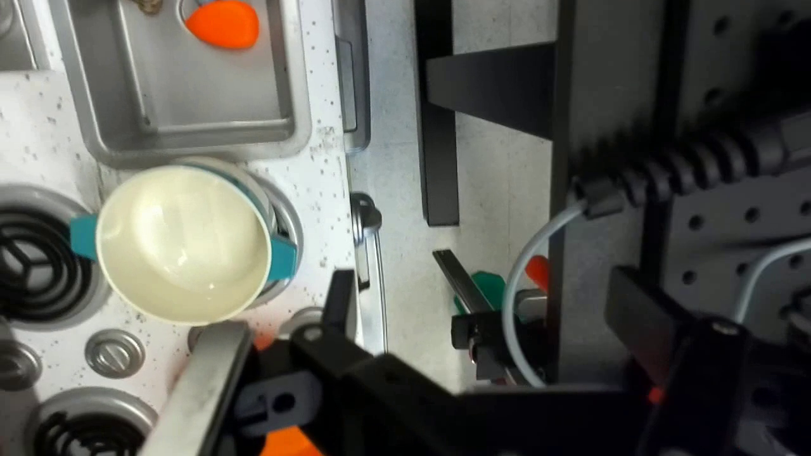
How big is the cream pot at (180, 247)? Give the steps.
Real size ≈ 11.7 cm
Opposite edges: (155, 317), (211, 173)
Apparent size = √((211 − 155)² + (317 − 173)²) = 155 px
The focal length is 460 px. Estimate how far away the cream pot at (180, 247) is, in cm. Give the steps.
Depth = focal length × real size ÷ apparent size = 460 × 11.7 ÷ 155 = 34.7 cm
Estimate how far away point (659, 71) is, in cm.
18.4
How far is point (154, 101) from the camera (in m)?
0.444
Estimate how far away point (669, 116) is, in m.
0.184
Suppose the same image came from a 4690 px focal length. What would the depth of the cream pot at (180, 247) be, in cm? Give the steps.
Depth = focal length × real size ÷ apparent size = 4690 × 11.7 ÷ 155 = 354.0 cm
